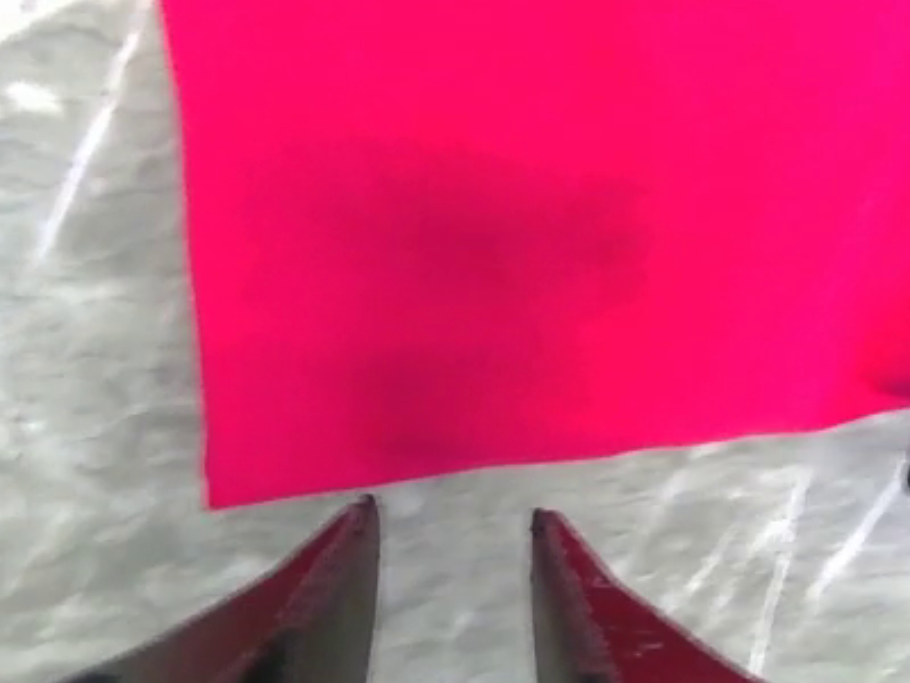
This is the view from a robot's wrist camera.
1. What lateral offset do the fingertips have to make up to be aligned with the red fabric at column 578, row 162? Round it.
3 cm right
2. How far away along the pointing direction is the red fabric at column 578, row 162 from the gripper fingertips? Round it.
about 10 cm
